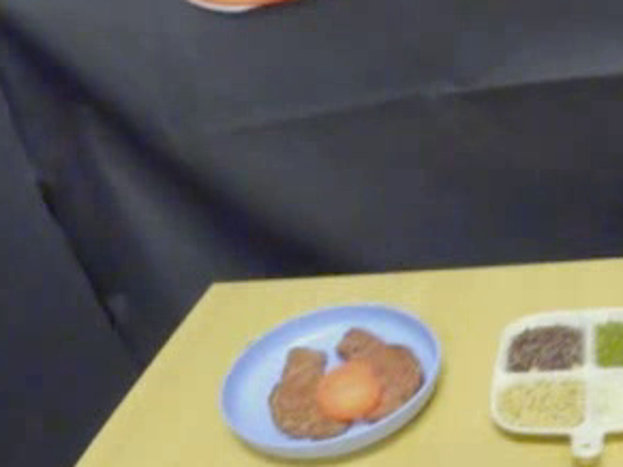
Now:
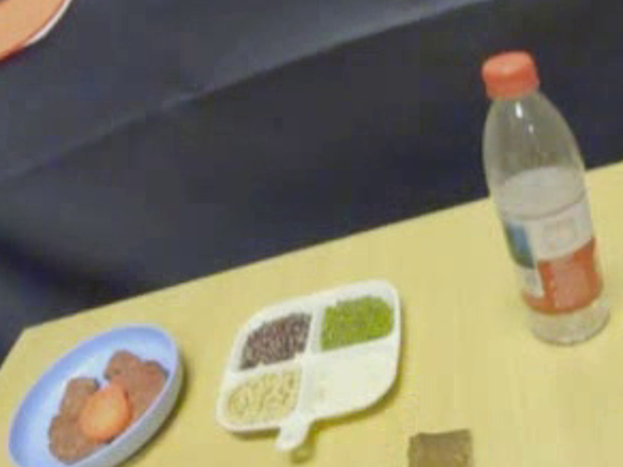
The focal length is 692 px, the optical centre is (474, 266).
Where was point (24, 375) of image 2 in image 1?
[228, 334]
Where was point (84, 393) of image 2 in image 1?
[312, 365]
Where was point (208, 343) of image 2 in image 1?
[463, 339]
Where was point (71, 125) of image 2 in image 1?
[328, 90]
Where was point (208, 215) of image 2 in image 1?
[446, 210]
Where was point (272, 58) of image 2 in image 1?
[559, 72]
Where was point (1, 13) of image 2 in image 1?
out of view
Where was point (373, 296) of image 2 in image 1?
out of view
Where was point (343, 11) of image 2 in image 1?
out of view
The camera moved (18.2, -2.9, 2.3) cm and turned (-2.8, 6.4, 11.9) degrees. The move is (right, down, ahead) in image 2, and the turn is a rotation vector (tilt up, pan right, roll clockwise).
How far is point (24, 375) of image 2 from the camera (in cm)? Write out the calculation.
In image 1: (228, 334)
Lens distortion: too large to triangulate
Estimated depth: about 67.6 cm
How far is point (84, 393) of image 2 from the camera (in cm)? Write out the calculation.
In image 1: (312, 365)
Lens distortion: too large to triangulate
Estimated depth: about 57.3 cm
